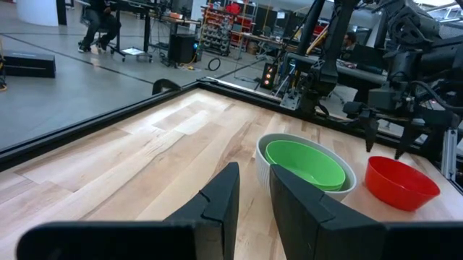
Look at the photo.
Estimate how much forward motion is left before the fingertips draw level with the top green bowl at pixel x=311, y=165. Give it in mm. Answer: 266
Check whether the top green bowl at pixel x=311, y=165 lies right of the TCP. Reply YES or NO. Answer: YES
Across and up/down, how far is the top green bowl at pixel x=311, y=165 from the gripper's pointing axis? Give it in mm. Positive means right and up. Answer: 124, -135
